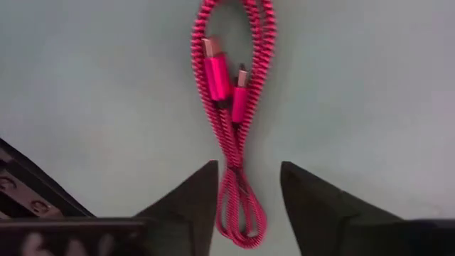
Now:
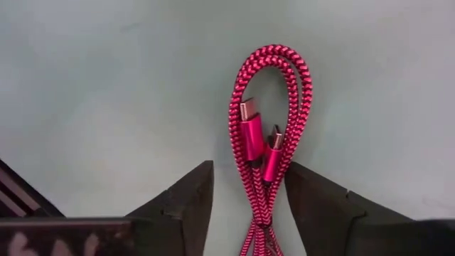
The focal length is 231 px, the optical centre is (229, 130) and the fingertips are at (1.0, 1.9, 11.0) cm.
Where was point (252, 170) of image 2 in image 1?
[219, 111]
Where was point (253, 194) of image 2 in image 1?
[222, 136]
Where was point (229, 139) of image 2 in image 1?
[193, 78]
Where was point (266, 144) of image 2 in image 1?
[232, 85]
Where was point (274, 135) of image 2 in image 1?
[238, 73]
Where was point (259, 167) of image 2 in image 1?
[226, 109]
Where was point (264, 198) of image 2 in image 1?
[234, 139]
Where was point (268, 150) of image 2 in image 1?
[233, 90]
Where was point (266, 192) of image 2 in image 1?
[235, 133]
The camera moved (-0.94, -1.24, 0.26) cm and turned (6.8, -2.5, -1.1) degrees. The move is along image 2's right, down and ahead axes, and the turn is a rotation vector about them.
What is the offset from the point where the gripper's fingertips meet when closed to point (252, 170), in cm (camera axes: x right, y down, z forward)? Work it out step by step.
Match in image 1: (219, 111)
Lens distortion: small
Without the rotation = (219, 111) rotated by (-6.8, 2.5, 1.1) degrees = (229, 138)
Disparity in y = 138 - 170 = -32 px
Pixels from centre = 138 - 130 = 8 px
Depth = (focal length * move down - pixels from centre * move ahead) / disparity = (231 * (-1.24) - 8 * 0.26) / (-32) = (-286.44 - 2.08) / (-32) = -288.52 / (-32) = 9.0 cm
Right of the camera = (x - centre x) * depth / focal length = (252 - 229) * 9.0 / 231 = 0.9 cm
Down from the camera = (y - centre y) * depth / focal length = (170 - 130) * 9.0 / 231 = 1.6 cm
Offset = (right, down, depth) - fingertips = (0.9, 1.6, 9.0) - (1.0, 1.9, 11.0) = (-0.1, -0.3, -2.0) cm
Is that point where the fingertips would close? maybe
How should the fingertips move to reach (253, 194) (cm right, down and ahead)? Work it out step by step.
Match in image 1: (222, 136)
Lens distortion: small
Without the rotation = (222, 136) rotated by (-6.8, 2.5, 1.1) degrees = (232, 164)
Disparity in y = 164 - 194 = -30 px
Pixels from centre = 164 - 130 = 34 px
Depth = (focal length * move down - pixels from centre * move ahead) / disparity = (231 * (-1.24) - 34 * 0.26) / (-30) = (-286.44 - 8.84) / (-30) = -295.28 / (-30) = 9.8 cm
Right of the camera = (x - centre x) * depth / focal length = (253 - 229) * 9.8 / 231 = 1.0 cm
Down from the camera = (y - centre y) * depth / focal length = (194 - 130) * 9.8 / 231 = 2.7 cm
Offset = (right, down, depth) - fingertips = (1.0, 2.7, 9.8) - (1.0, 1.9, 11.0) = (0.0, 0.8, -1.2) cm
Is that point where the fingertips would close? yes
